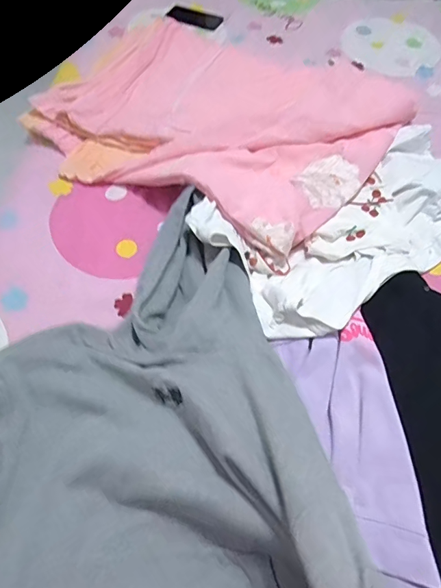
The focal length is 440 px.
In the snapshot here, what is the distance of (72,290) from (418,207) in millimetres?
694

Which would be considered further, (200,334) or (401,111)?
(401,111)

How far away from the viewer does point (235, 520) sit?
20.38 inches

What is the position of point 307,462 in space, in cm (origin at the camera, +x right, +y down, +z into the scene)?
(9.2, 17.7, 46.4)

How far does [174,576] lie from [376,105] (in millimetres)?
982

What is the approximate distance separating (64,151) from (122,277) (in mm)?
345

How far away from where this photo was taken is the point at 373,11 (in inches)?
51.75

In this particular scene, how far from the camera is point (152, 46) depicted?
3.711ft

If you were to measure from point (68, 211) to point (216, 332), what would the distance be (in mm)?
442

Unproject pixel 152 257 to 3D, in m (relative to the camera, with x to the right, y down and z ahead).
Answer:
(-0.123, -0.066, 0.794)

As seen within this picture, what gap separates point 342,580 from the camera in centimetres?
39.1

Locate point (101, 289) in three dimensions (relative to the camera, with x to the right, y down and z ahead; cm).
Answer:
(-21.8, -0.8, 80.4)

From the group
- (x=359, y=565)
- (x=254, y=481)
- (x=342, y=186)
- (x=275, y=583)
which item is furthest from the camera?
(x=342, y=186)

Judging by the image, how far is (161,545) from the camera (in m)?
0.59

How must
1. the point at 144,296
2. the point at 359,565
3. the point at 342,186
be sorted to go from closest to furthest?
the point at 359,565 < the point at 144,296 < the point at 342,186

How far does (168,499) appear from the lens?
57.0 centimetres

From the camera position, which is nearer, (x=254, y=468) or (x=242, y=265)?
(x=254, y=468)

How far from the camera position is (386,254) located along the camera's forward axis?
0.79 metres

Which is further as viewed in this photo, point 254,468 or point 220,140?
point 220,140

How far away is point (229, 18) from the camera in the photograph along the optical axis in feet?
4.40

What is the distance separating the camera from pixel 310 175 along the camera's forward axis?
888 mm

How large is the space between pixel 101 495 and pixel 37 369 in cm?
21.5

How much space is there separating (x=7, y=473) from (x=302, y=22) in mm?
1362
